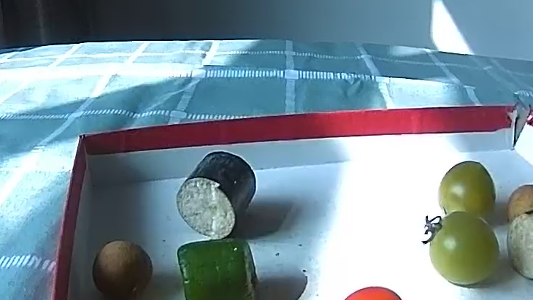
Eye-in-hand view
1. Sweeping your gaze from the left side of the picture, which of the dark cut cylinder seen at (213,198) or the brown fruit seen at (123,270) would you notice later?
the dark cut cylinder
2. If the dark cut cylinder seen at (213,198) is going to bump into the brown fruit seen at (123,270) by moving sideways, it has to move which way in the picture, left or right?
left
